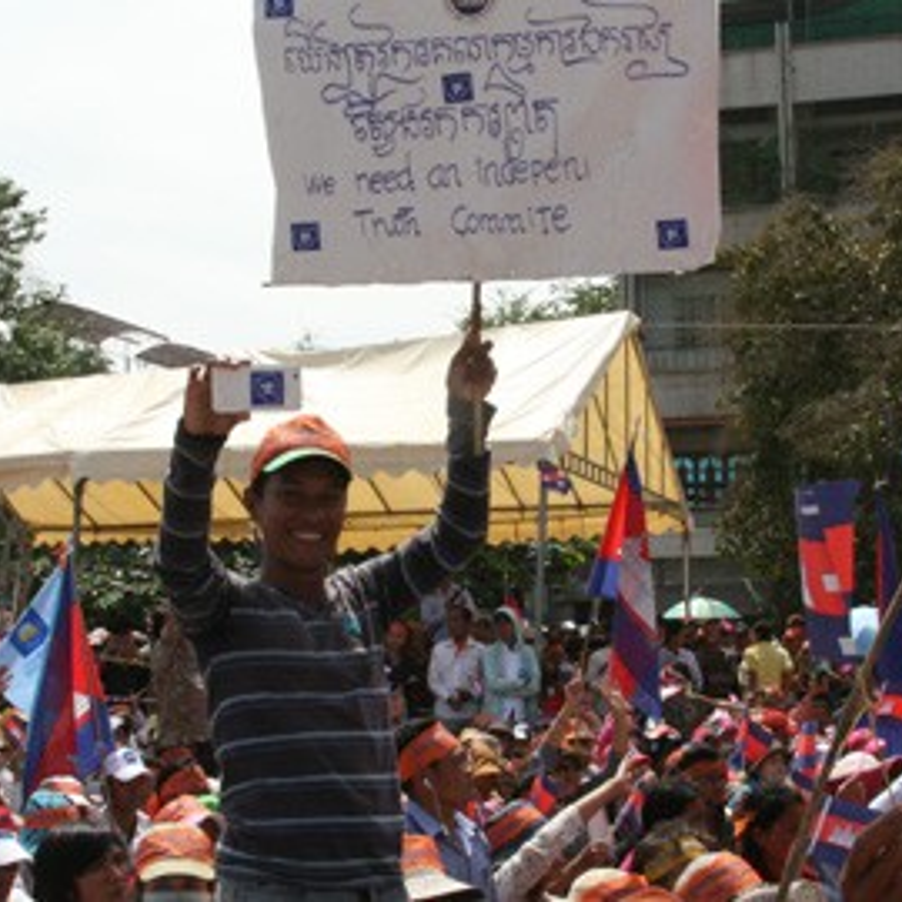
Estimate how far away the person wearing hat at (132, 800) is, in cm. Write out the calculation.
Edge pixels: (134, 747), (130, 843)
True span: about 38.0 cm
Apparent span = sqrt((134 - 130)^2 + (843 - 747)^2) = 96 px
Focal length: about 2380 px
Depth = focal length * true span / apparent span = 2380 * 38.0 / 96 = 942.1 cm
